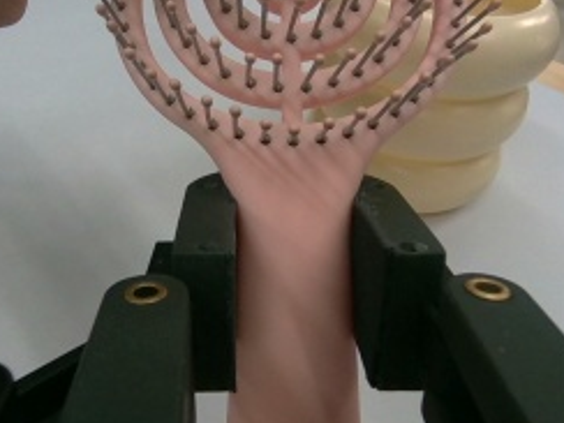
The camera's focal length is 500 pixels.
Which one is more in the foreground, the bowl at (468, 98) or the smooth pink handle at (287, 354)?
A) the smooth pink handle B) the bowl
A
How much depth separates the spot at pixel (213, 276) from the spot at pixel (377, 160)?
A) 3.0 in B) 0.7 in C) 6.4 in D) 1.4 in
C
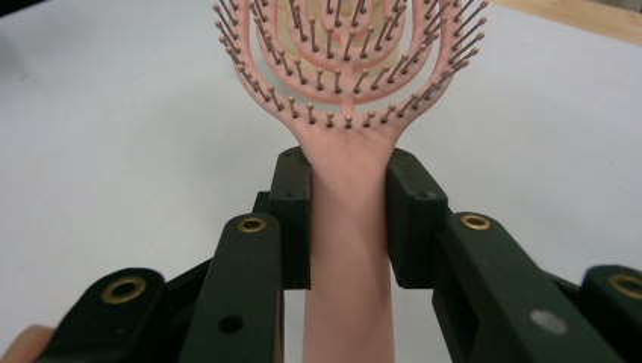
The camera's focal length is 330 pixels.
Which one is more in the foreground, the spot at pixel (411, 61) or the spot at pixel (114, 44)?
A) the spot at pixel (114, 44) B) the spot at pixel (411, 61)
B
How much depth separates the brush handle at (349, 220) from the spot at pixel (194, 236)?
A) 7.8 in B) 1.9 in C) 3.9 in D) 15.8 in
C
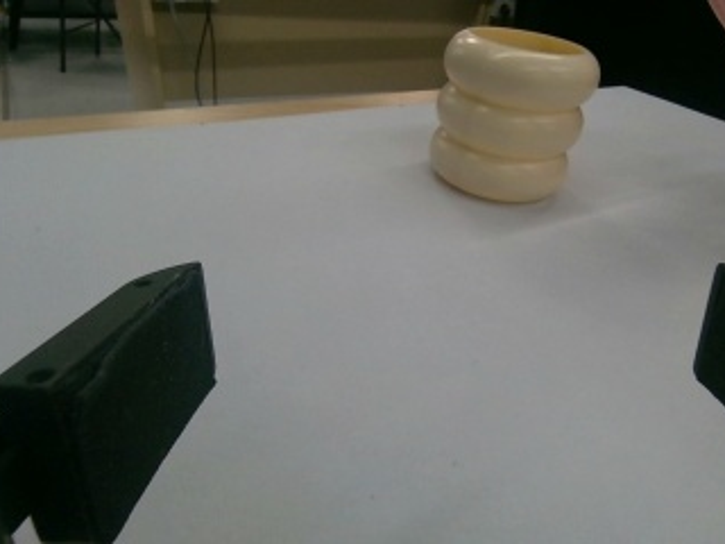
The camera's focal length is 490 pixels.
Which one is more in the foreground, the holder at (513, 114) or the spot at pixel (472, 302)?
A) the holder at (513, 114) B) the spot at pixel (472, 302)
B
